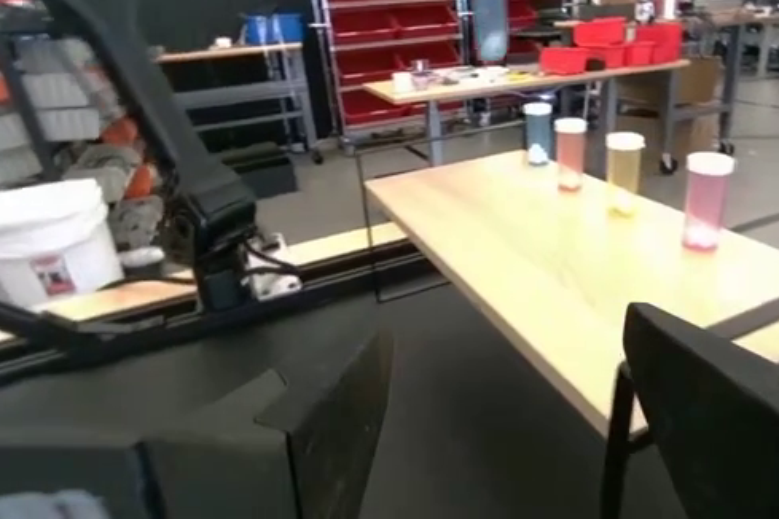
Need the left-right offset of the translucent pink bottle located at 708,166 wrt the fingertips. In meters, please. Right: 0.152 meters
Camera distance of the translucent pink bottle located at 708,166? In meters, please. Around 0.332 meters
